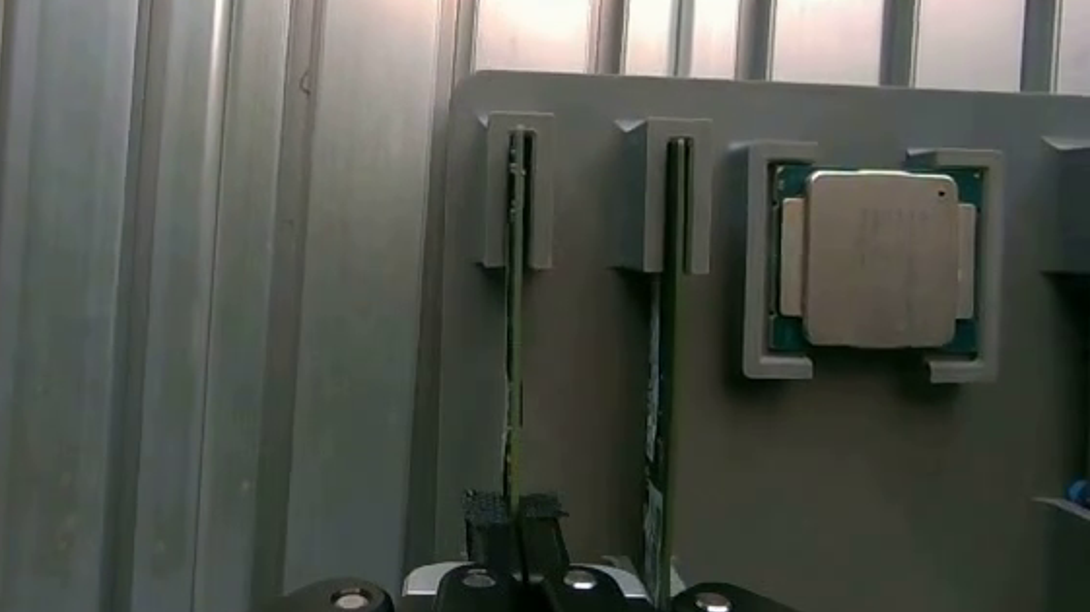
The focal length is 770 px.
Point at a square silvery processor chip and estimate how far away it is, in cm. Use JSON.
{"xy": [873, 257], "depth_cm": 18.5}
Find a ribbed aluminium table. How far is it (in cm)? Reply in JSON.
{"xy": [88, 243], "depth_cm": 19.8}
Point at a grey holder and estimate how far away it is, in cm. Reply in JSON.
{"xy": [593, 397], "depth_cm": 19.5}
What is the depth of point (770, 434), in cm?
19.7
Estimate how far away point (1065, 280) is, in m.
0.201
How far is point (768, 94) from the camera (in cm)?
20.0
